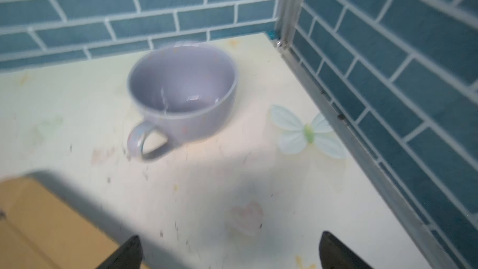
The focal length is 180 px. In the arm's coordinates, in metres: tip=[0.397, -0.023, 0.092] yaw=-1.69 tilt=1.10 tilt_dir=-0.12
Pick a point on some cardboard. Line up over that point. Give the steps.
Cardboard: pixel (39, 248)
Where the gripper would land: (227, 259)
Error right in the picture ≈ -0.183 m
Error up in the picture ≈ 0.010 m
Picture right, in the arm's axes = (cos(yaw), sin(yaw)) = (cos(-1.69), sin(-1.69)) = (-0.119, -0.993)
Picture up, in the arm's axes = (-sin(yaw), cos(yaw)) = (0.993, -0.119)
Move = error right × picture right + error up × picture up = -0.183 × (-0.119, -0.993) + 0.010 × (0.993, -0.119) = (0.032, 0.181) m
Goal = tip + move = (0.397, -0.023) + (0.032, 0.181) = (0.429, 0.158) m
Length of the move = √(0.032² + 0.181²) = 0.184 m
Lined up before the move (within 0.02 m)? 0.184 ≥ 0.02, so no
